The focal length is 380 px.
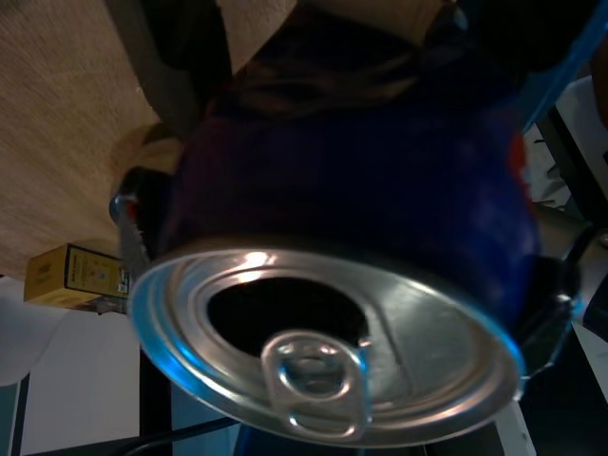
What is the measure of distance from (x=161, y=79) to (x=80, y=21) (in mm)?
253

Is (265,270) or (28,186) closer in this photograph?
(265,270)

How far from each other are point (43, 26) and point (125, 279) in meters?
0.43

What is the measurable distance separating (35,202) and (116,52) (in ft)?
0.84

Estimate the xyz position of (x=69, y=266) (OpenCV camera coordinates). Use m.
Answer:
(-0.335, 0.044, 0.538)

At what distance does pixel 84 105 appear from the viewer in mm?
327

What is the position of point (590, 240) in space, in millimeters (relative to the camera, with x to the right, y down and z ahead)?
(191, 3, 249)

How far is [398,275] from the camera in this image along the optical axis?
7.9 cm

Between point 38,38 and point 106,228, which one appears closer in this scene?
point 38,38

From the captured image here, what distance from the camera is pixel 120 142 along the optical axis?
37.6cm

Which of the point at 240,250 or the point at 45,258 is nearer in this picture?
the point at 240,250

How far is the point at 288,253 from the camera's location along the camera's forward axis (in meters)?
0.08

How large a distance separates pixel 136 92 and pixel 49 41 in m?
0.07

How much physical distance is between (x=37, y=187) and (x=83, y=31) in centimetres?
22.7

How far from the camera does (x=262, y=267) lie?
0.08 metres

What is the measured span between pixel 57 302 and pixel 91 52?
424 millimetres

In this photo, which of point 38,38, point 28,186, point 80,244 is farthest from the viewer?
point 80,244

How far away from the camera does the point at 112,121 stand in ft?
1.14

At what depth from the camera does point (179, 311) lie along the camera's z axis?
0.270 feet

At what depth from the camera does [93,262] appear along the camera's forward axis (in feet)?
1.89

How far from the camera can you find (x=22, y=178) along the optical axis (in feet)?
1.31

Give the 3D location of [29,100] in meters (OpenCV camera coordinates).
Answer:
(-0.227, -0.113, 0.312)

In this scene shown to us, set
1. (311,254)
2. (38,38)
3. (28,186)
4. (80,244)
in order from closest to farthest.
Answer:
(311,254)
(38,38)
(28,186)
(80,244)
